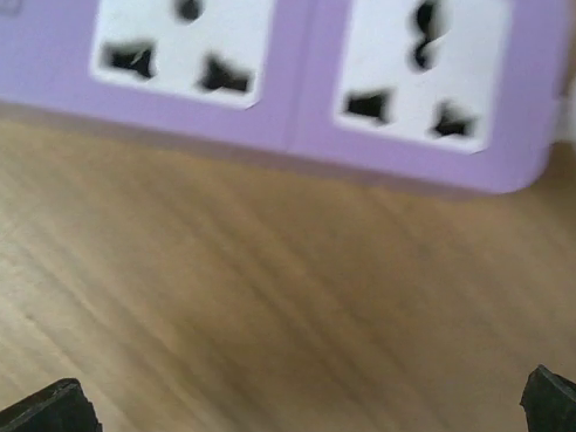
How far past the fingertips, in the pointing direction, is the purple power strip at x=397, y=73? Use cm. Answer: 3.4 cm.
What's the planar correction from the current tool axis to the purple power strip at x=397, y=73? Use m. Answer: 0.019 m right, 0.062 m up.
